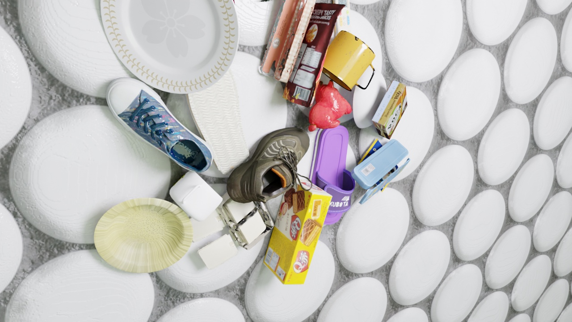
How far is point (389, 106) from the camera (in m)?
0.981
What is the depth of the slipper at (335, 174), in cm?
100.9
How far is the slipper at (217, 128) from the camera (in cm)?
83.4
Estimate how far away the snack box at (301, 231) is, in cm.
97.8
